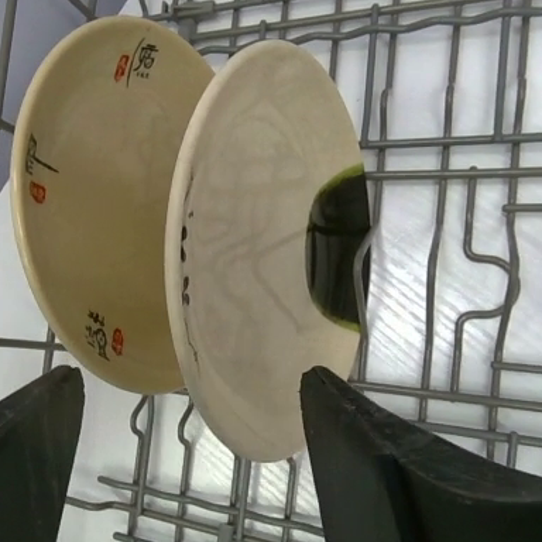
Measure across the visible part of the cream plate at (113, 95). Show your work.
Actual span ≈ 13.1 cm
Opposite edges: (86, 367), (121, 17)
Span in the image = √((121 - 86)² + (367 - 17)²) = 352 px
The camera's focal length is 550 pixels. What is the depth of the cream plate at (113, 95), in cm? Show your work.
Distance from the camera = focal length × actual span / span in the image = 550 × 13.1 / 352 = 20.5 cm
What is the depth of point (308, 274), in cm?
22.6
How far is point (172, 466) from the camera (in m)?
0.294
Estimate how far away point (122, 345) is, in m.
0.223
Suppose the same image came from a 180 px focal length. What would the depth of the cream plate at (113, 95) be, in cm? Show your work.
Distance from the camera = focal length × actual span / span in the image = 180 × 13.1 / 352 = 6.7 cm
